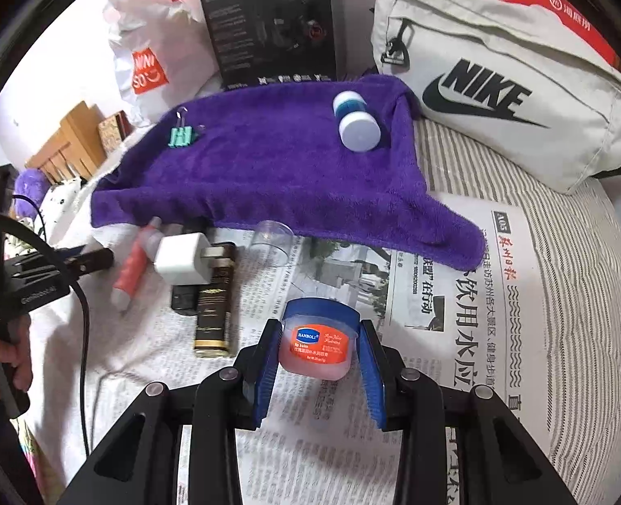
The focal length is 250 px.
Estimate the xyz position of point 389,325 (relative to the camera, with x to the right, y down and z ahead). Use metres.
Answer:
(0.044, 0.041, 0.132)

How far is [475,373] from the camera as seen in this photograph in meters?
0.104

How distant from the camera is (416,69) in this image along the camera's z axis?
0.207m

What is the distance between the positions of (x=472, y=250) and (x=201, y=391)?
0.156 m

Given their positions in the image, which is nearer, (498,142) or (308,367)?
(308,367)

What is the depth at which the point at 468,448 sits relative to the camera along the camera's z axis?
0.143 feet

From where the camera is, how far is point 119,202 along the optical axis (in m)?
0.198

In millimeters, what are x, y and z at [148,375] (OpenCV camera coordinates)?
(-109, 80, 125)

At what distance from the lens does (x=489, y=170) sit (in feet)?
0.645

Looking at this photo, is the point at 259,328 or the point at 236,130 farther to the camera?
the point at 236,130

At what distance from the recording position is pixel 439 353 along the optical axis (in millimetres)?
116

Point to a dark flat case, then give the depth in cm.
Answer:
(215, 307), 14.1 cm

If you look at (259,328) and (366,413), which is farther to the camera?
(259,328)

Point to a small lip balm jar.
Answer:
(319, 340)

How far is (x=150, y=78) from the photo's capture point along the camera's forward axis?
28.1 centimetres

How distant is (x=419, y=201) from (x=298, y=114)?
21.3cm

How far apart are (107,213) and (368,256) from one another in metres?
0.279

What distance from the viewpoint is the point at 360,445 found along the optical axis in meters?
0.093

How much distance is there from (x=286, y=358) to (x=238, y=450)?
0.199ft
